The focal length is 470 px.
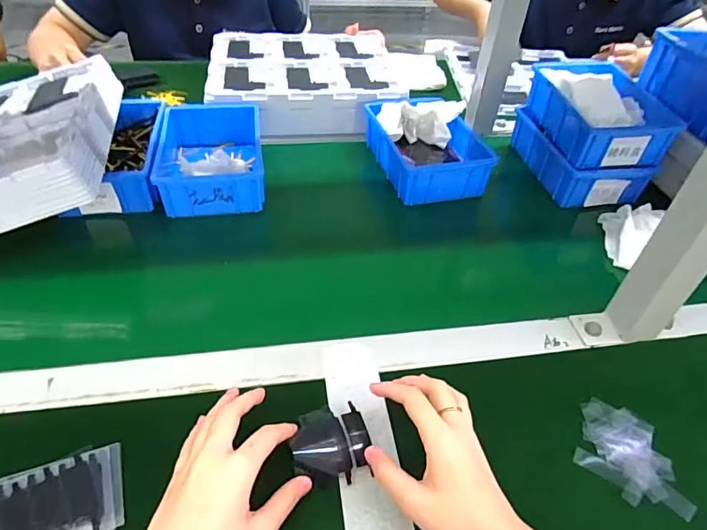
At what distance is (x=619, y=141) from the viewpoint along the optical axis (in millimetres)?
598

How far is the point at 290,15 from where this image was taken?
108.8 cm

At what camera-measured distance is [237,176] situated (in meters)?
0.582

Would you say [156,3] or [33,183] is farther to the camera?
[156,3]

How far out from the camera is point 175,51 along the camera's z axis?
100.6cm

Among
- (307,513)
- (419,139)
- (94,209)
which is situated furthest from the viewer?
(419,139)

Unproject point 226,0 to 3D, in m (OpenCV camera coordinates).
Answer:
(-0.261, -0.543, 0.972)

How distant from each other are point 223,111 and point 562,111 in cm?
48.5

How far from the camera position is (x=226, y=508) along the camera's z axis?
0.975 ft

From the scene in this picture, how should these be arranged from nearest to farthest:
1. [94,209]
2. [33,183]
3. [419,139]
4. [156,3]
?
[33,183] < [94,209] < [419,139] < [156,3]

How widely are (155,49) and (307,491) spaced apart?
0.982 meters

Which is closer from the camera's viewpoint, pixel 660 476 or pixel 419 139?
pixel 660 476

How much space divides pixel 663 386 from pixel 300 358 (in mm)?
367

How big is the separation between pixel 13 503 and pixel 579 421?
454 millimetres

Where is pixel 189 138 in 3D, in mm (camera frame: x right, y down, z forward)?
(-246, -189, 710)

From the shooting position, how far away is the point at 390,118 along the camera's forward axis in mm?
693

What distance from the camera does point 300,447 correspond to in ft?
1.192

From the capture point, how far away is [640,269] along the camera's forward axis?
1.516 ft

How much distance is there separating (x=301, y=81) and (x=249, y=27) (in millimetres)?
333

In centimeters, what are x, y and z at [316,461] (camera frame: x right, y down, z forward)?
(-2.8, 15.0, 36.1)

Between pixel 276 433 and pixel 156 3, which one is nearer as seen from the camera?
pixel 276 433

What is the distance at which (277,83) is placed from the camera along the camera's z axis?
30.10 inches

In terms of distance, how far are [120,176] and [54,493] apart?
0.352 metres
